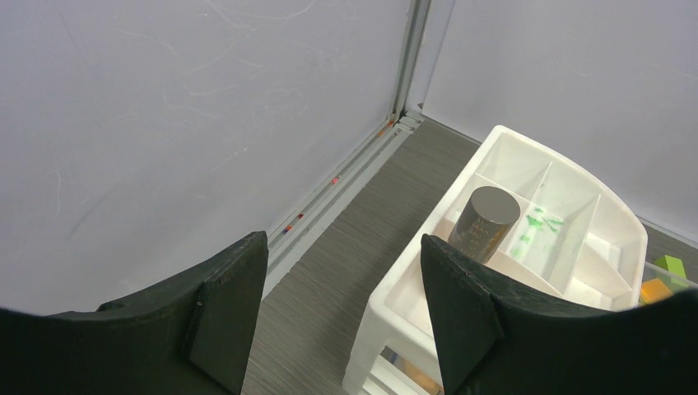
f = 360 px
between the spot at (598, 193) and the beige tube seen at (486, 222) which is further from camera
The spot at (598, 193)
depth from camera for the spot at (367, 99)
66.5 cm
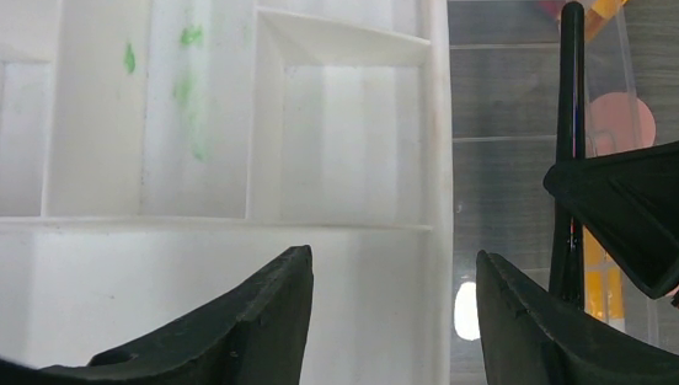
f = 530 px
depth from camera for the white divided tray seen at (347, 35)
17.9 cm
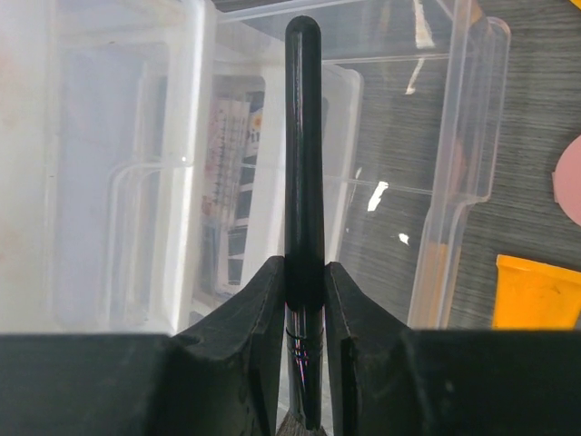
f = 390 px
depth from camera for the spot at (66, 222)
14.9 cm
